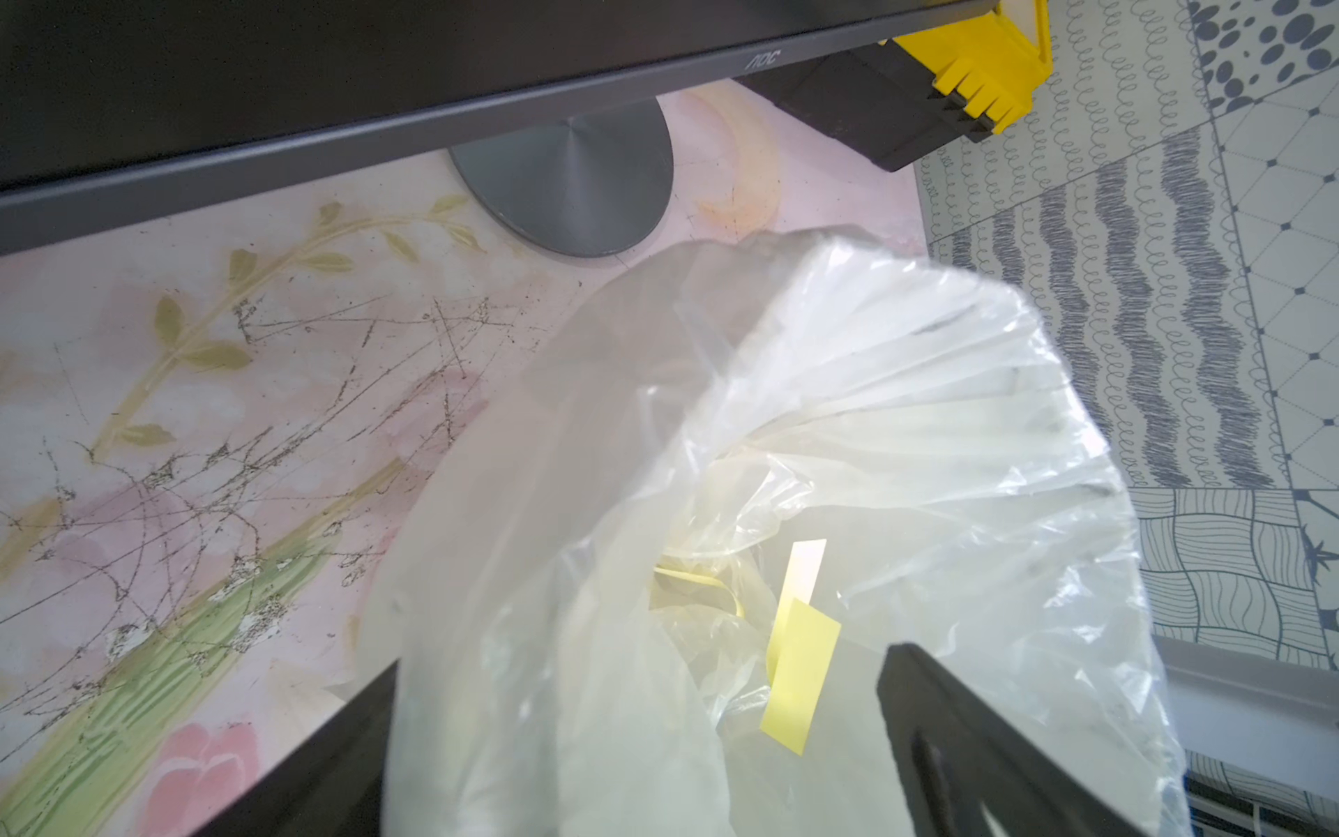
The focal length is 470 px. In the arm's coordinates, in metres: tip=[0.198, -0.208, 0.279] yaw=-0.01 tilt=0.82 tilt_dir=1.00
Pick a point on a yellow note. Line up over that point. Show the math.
Yellow note: pixel (811, 632)
Spot straight below the gripper: (472, 561)
Gap right in the image ≈ 0.128 m
Gap up in the image ≈ -0.023 m
Image right, in the arm's axes = (cos(yaw), sin(yaw)) = (cos(-0.01), sin(-0.01)) = (1.000, -0.010)
Image up, in the arm's axes = (-sin(yaw), cos(yaw)) = (0.010, 1.000)
Move = gap right × image right + gap up × image up = 0.128 × (1.000, -0.010) + (-0.023) × (0.010, 1.000) = (0.128, -0.024) m
Target = tip + move = (0.198, -0.208) + (0.128, -0.024) = (0.326, -0.232) m
Distance to move = √(0.128² + (-0.024)²) = 0.130 m
Lined up before the move (within 0.02 m)? 0.130 ≥ 0.02, so no
